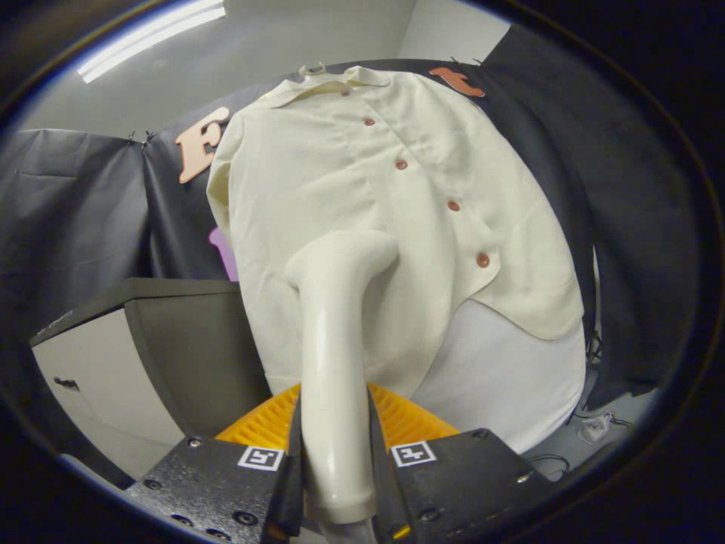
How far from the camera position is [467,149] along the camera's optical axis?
0.277 m

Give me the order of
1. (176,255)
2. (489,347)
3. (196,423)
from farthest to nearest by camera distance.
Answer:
(176,255)
(489,347)
(196,423)

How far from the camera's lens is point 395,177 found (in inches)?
10.49

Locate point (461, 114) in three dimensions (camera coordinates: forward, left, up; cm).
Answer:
(28.8, -16.4, 28.4)

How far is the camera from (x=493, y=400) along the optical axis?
20.9 centimetres

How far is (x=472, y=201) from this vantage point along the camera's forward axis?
0.265 m

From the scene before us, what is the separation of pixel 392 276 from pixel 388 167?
5.88 inches

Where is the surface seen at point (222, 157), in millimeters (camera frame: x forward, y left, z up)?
(287, 202, 200)

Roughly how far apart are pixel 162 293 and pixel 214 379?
93 mm

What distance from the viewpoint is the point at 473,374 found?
0.223m

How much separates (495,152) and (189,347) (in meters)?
0.431

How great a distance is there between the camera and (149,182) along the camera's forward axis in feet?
2.042

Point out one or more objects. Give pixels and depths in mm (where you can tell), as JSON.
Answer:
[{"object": "plain white board", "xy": [505, 378], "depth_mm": 215}, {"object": "hanger", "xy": [312, 69]}, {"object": "garment steamer", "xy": [336, 340]}, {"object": "boxy cabinet", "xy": [152, 347], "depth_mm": 117}, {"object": "shirt", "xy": [377, 221], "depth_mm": 259}]

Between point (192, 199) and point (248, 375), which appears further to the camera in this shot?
point (192, 199)

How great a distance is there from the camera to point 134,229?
0.525 metres

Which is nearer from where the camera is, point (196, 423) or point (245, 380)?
point (196, 423)

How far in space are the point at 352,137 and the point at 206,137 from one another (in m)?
0.717

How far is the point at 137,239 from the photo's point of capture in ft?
1.719
